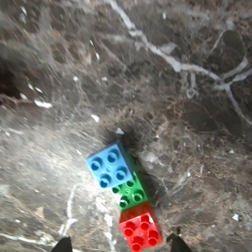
Query: by how far is the light blue square brick located at [110, 165] above or below the gripper axis in the wrist cam image
Use cm. Use signs: + is down.
Result: -1.0
Query: left/right distance from the fingertips to the long green studded plastic brick located at [130, 193]
Use cm. Count left as positive.
Result: -1.2
Query: How far do I shift left or right to line up with the light blue square brick located at [110, 165]? Use cm. Use signs: + is left.
Result: +0.7
Query: How big is the sideways gap from the hand to the red square brick located at [141, 233], and which way? Use cm. Count left as positive.
Result: -2.1
Query: How much more must the gripper move forward for its fingers to be level with the light blue square brick located at [110, 165]? Use cm.
Result: 6.2
